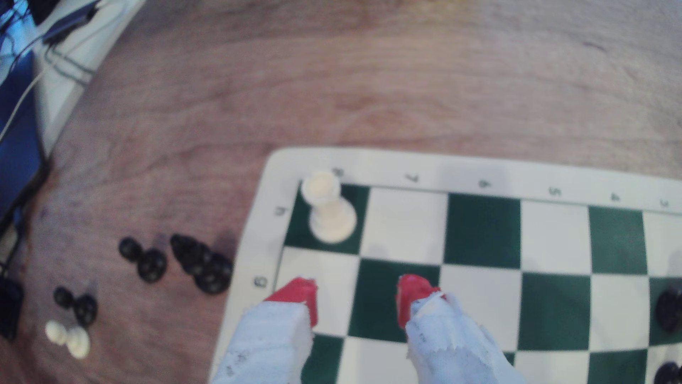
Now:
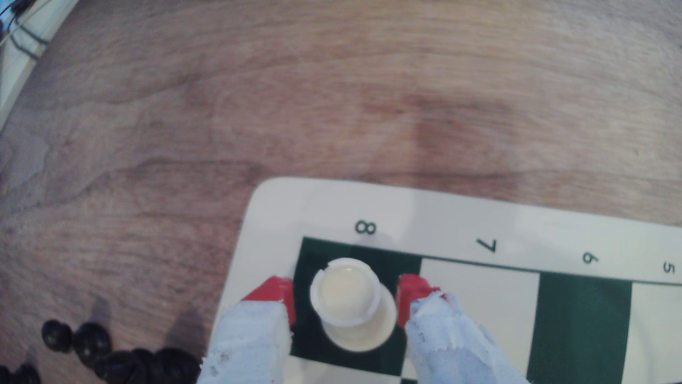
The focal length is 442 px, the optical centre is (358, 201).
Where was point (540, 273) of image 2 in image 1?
[449, 194]
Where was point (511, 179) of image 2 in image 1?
[429, 141]
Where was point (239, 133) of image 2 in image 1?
[258, 125]
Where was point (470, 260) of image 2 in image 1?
[401, 187]
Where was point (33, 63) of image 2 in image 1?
[80, 86]
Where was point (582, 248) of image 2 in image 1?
[476, 177]
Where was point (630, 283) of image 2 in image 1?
[518, 200]
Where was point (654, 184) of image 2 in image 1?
[542, 139]
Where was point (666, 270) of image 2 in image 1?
[552, 193]
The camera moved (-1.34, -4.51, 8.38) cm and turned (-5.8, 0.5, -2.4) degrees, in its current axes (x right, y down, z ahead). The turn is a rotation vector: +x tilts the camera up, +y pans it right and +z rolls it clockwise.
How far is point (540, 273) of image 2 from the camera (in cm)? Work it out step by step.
Same point in image 1: (449, 194)
Lens distortion: too large to triangulate
Depth: about 12.3 cm
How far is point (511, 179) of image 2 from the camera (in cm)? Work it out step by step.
Same point in image 1: (429, 141)
Lens distortion: too large to triangulate
Depth: about 13.6 cm
